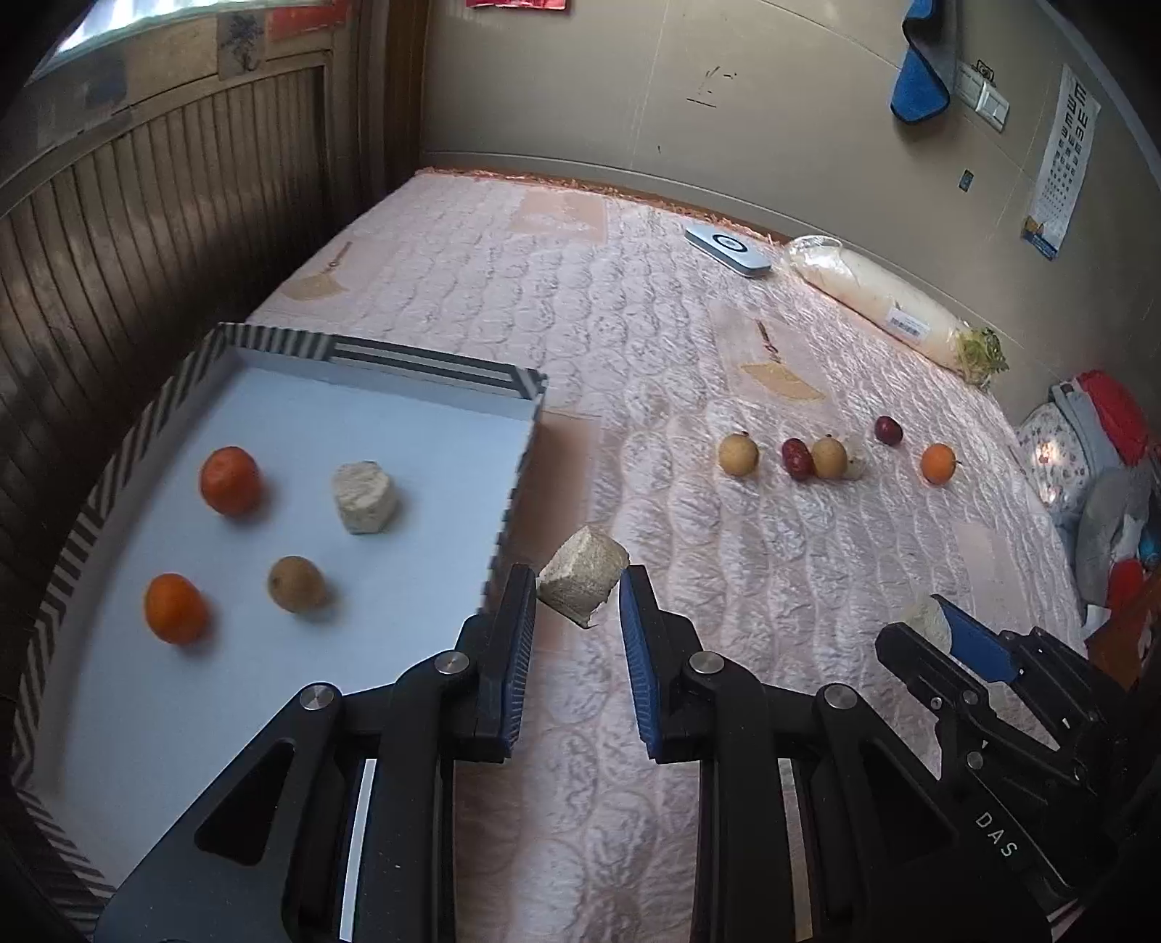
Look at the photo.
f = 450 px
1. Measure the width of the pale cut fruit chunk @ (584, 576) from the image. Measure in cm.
2.0 cm
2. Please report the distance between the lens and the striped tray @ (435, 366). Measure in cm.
22.2 cm
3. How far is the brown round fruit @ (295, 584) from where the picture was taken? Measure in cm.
15.0 cm
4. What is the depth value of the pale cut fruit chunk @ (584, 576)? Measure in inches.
4.8 in
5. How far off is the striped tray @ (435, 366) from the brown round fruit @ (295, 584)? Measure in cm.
13.0 cm
